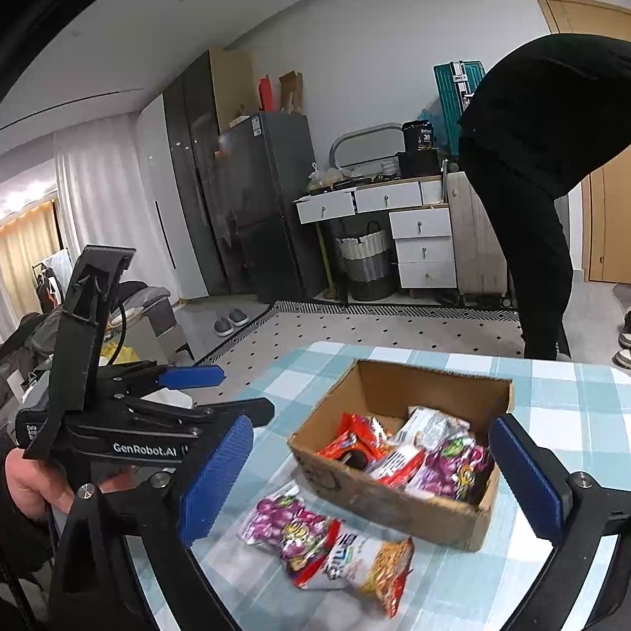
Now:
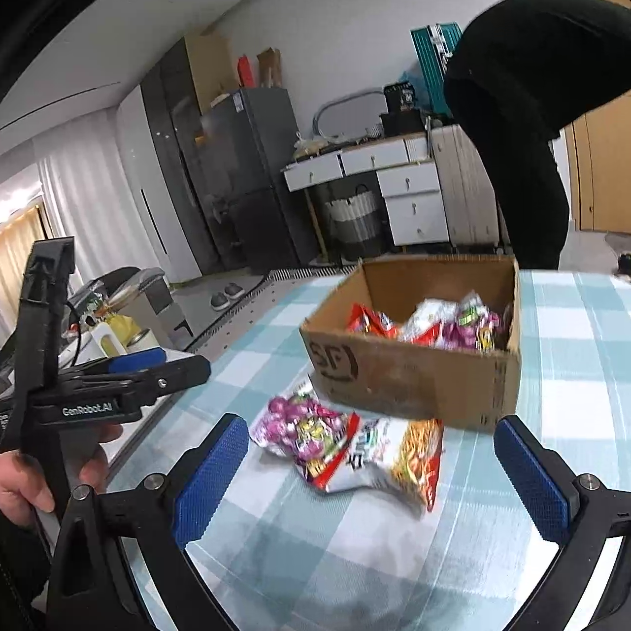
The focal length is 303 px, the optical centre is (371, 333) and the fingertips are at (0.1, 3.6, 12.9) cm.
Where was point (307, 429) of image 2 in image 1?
[291, 531]
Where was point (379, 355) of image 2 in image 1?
[360, 486]
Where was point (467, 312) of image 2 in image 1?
[453, 443]
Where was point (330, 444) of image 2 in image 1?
[311, 544]
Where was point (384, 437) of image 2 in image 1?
[358, 556]
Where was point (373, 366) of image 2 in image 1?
[355, 489]
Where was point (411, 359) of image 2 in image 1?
[390, 495]
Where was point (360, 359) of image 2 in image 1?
[343, 482]
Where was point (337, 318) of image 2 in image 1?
[327, 425]
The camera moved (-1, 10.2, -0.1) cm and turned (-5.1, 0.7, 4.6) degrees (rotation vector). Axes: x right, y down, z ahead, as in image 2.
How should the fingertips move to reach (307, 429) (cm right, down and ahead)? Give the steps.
Same point in image 1: (291, 531)
Lens distortion: too large to triangulate
Depth ~ 28.2 cm
Right of the camera ~ -6.2 cm
Down from the camera ~ 9.4 cm
From the fingertips = (right, down, depth) - fingertips = (-6.2, 9.4, 28.2) - (0.1, 3.6, 12.9) = (-6.3, 5.8, 15.3) cm
If I closed now, would that point be between the fingertips? no
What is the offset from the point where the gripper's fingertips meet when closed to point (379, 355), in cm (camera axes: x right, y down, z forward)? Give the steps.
Same point in image 1: (360, 486)
Lens distortion: too large to triangulate
Depth ~ 27.8 cm
Right of the camera = (x - centre x) * depth / focal length = (379 - 371) * 27.8 / 303 = 0.7 cm
Down from the camera = (y - centre y) * depth / focal length = (355 - 333) * 27.8 / 303 = 2.0 cm
From the fingertips = (right, down, depth) - fingertips = (0.7, 2.0, 27.8) - (0.1, 3.6, 12.9) = (0.6, -1.6, 14.9) cm
If I closed now, would that point be between the fingertips? no
